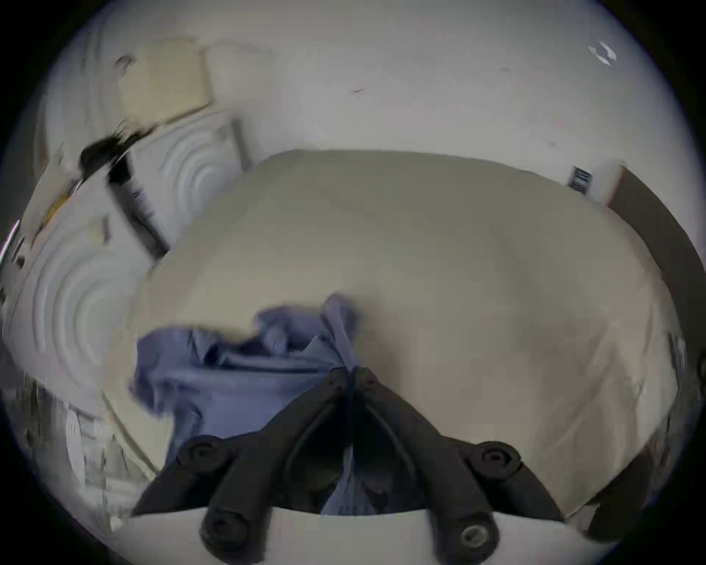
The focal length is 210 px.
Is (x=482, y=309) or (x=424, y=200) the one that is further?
(x=424, y=200)

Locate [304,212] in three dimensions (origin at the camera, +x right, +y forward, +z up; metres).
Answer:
(-0.112, 0.450, 0.163)

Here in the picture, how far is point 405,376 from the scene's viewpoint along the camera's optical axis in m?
0.22

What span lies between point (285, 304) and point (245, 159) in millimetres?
1103

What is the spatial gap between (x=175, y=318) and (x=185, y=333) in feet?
0.31

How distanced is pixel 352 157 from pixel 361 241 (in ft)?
1.78

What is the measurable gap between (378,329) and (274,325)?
0.428 feet

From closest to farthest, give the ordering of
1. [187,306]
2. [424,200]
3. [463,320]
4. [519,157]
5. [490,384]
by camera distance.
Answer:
[490,384]
[463,320]
[187,306]
[424,200]
[519,157]

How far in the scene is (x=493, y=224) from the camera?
0.37 metres

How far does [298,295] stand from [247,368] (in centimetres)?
12.8

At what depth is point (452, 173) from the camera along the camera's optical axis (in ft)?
1.85

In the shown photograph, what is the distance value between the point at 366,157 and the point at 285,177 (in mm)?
315

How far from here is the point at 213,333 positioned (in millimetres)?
270

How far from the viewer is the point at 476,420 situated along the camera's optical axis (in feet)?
0.56

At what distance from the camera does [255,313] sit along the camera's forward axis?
0.945 ft

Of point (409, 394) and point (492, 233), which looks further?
point (492, 233)

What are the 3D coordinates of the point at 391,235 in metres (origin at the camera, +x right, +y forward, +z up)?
(0.068, 0.368, 0.087)

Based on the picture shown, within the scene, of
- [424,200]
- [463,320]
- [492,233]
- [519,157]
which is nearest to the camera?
[463,320]

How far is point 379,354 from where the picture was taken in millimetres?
237

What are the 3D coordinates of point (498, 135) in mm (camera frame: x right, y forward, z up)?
(661, 634, 674)

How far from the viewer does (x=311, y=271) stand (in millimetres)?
330

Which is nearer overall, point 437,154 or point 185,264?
point 185,264

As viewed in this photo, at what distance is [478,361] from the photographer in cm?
21.3
